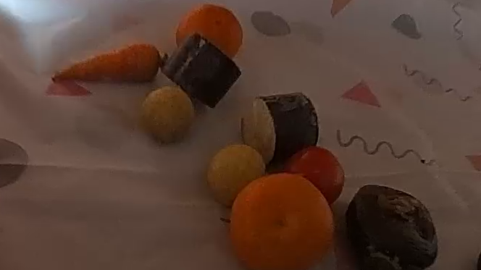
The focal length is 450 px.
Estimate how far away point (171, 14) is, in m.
0.295
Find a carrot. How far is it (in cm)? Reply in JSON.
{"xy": [136, 61], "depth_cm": 23.6}
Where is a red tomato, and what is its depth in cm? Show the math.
Pixel: (313, 163)
Edge pixels: (296, 153), (343, 187)
Size in pixels = sqrt((343 - 296)^2 + (187 - 153)^2) = 58 px
Actual size: about 2.7 cm
Distance = focal length * actual size / size in pixels = 450 * 2.7 / 58 = 20.9 cm
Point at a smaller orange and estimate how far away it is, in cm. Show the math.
Pixel: (212, 22)
Edge pixels: (179, 21), (242, 35)
Size in pixels = sqrt((242 - 179)^2 + (35 - 21)^2) = 65 px
Actual size: about 3.8 cm
Distance = focal length * actual size / size in pixels = 450 * 3.8 / 65 = 26.3 cm
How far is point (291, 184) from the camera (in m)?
0.167
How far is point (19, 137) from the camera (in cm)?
20.0
